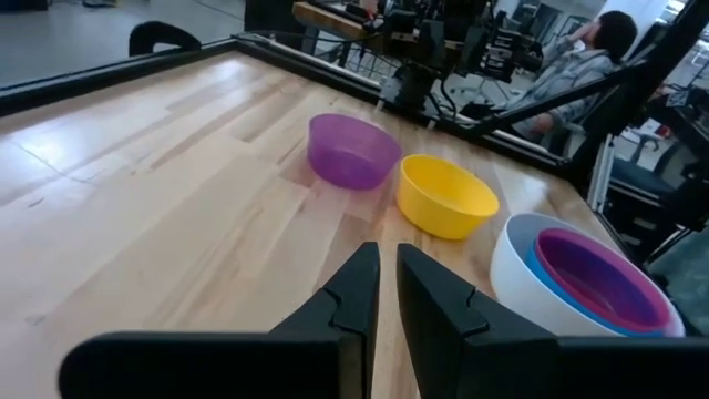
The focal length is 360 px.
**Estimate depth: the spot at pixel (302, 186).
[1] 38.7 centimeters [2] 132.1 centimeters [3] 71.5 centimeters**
[1]

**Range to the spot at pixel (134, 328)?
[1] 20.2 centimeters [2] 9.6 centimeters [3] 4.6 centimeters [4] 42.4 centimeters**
[1]

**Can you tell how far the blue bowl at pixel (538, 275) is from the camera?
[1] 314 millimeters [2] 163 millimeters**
[1]

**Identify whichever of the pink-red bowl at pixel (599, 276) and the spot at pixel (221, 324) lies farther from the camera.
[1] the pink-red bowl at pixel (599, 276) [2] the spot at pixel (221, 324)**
[1]

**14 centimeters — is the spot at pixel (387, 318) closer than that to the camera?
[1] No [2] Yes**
[1]

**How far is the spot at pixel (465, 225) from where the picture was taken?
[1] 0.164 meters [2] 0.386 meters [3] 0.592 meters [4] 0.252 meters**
[2]

